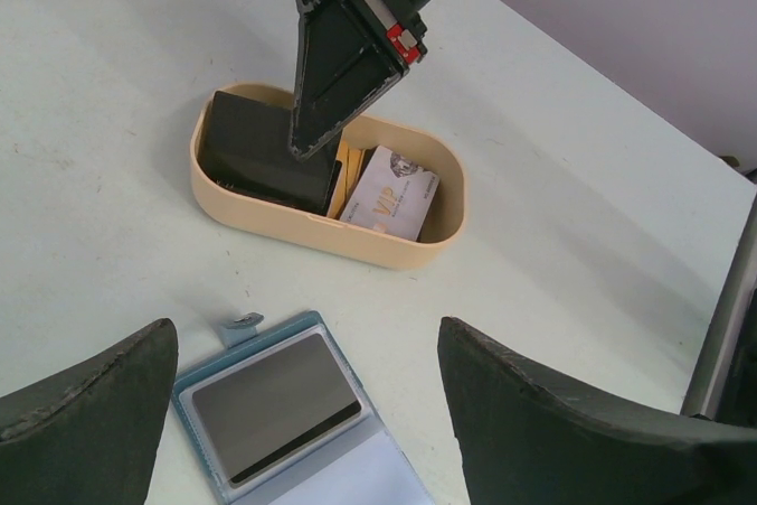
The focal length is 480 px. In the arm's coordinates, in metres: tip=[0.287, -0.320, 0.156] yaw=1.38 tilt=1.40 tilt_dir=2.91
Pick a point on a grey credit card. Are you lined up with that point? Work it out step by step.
Grey credit card: at (272, 408)
Going straight down, the gripper lands at: (253, 422)
Error right in the picture ≈ 0.010 m
Error up in the picture ≈ 0.009 m
Picture right, in the arm's axes = (cos(yaw), sin(yaw)) = (cos(1.38), sin(1.38)) = (0.190, 0.982)
Picture up, in the arm's axes = (-sin(yaw), cos(yaw)) = (-0.982, 0.190)
Move = error right * picture right + error up * picture up = 0.010 * (0.190, 0.982) + 0.009 * (-0.982, 0.190) = (-0.007, 0.012) m
New position = tip + move = (0.287, -0.320) + (-0.007, 0.012) = (0.280, -0.308) m
Length of the move = sqrt((-0.007)^2 + 0.012^2) = 0.014 m
Lined up (within 0.02 m)? 0.014 < 0.02, so yes
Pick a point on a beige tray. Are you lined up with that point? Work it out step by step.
Beige tray: at (252, 215)
Going straight down, the gripper lands at: (253, 422)
Error right in the picture ≈ -0.010 m
Error up in the picture ≈ 0.125 m
Picture right, in the arm's axes = (cos(yaw), sin(yaw)) = (cos(1.38), sin(1.38)) = (0.190, 0.982)
Picture up, in the arm's axes = (-sin(yaw), cos(yaw)) = (-0.982, 0.190)
Move = error right * picture right + error up * picture up = -0.010 * (0.190, 0.982) + 0.125 * (-0.982, 0.190) = (-0.125, 0.014) m
New position = tip + move = (0.287, -0.320) + (-0.125, 0.014) = (0.162, -0.306) m
Length of the move = sqrt((-0.125)^2 + 0.014^2) = 0.126 m
Lined up (within 0.02 m)? 0.126 >= 0.02, so no
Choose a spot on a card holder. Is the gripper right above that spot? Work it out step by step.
Card holder: at (304, 464)
Going straight down, the gripper lands at: (253, 422)
Error right in the picture ≈ 0.029 m
Error up in the picture ≈ -0.021 m
Picture right, in the arm's axes = (cos(yaw), sin(yaw)) = (cos(1.38), sin(1.38)) = (0.190, 0.982)
Picture up, in the arm's axes = (-sin(yaw), cos(yaw)) = (-0.982, 0.190)
Move = error right * picture right + error up * picture up = 0.029 * (0.190, 0.982) + (-0.021) * (-0.982, 0.190) = (0.026, 0.024) m
New position = tip + move = (0.287, -0.320) + (0.026, 0.024) = (0.313, -0.296) m
Length of the move = sqrt(0.026^2 + 0.024^2) = 0.035 m
Lined up (within 0.02 m)? 0.035 >= 0.02, so no
